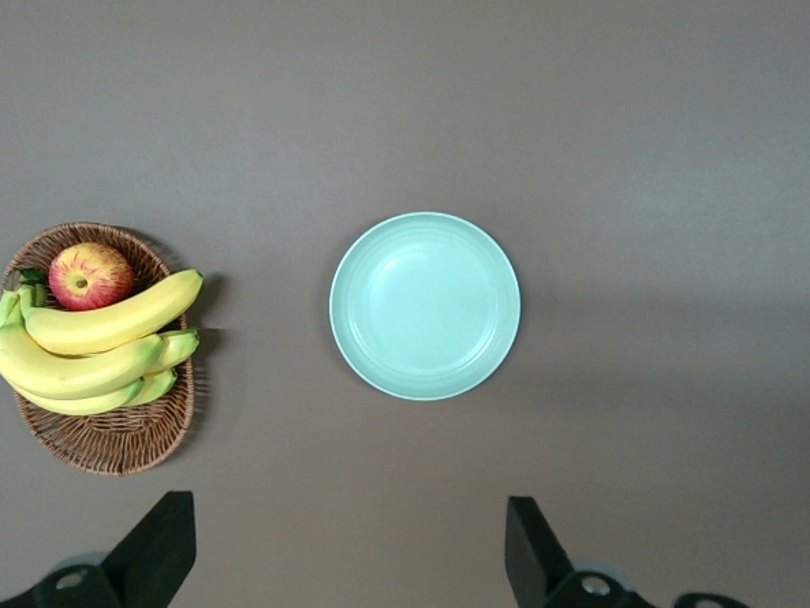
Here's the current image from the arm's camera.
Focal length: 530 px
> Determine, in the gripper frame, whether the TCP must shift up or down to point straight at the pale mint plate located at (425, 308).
up
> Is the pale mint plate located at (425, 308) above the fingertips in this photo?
yes
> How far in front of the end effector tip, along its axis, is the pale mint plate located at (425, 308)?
41.4 centimeters
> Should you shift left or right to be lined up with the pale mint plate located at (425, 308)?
right
